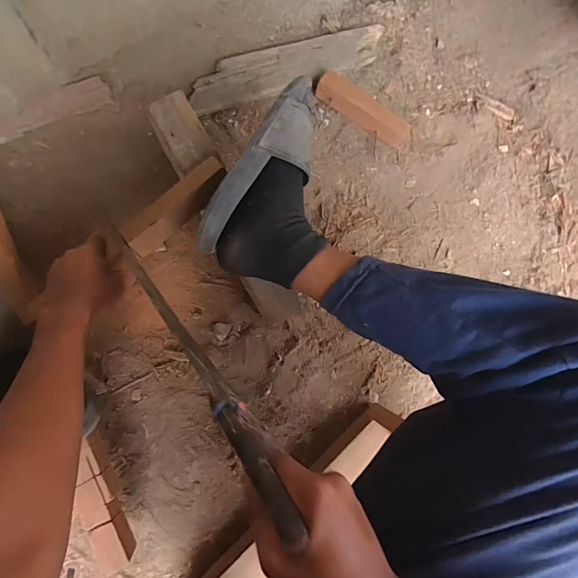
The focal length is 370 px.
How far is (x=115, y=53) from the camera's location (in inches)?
23.27

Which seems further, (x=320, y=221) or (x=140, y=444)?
(x=320, y=221)

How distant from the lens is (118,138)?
609 mm

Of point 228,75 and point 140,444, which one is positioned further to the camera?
point 228,75

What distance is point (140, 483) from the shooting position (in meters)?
0.554

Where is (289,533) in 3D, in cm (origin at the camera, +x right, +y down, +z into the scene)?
(0.1, 15.6, 23.8)

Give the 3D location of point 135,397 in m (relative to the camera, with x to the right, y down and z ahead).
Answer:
(-0.235, 0.165, 0.569)

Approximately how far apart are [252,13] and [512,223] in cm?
60.4

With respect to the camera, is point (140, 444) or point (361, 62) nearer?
point (140, 444)

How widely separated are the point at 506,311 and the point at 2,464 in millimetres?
423

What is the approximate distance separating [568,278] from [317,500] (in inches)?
27.47

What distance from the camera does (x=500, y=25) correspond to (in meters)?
0.731

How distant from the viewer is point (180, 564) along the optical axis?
0.546m

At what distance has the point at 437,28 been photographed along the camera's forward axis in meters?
0.707

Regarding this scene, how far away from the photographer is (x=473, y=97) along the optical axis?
0.706 m

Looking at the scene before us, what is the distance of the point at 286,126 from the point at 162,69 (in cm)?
34.7

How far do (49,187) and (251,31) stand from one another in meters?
0.435

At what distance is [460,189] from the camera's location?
0.692 metres

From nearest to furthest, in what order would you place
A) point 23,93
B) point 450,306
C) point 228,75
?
point 450,306, point 23,93, point 228,75

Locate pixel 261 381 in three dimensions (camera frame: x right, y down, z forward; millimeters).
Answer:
(-44, 150, 603)

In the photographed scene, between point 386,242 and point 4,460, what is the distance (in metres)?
0.579

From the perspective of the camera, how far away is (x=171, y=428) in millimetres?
575

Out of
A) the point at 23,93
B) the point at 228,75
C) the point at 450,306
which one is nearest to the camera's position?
the point at 450,306
